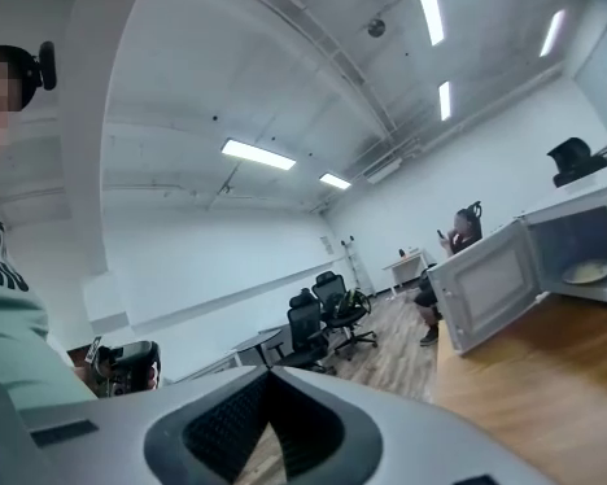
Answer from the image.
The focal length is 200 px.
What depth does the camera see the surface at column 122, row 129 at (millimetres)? 1479 millimetres.
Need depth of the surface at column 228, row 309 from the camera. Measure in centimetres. 274.2 centimetres.
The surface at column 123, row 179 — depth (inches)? 78.4 inches.
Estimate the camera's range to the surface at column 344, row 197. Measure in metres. 6.015 metres.
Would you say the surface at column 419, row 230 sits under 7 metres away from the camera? Yep.
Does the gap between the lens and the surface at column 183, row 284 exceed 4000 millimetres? Nope.
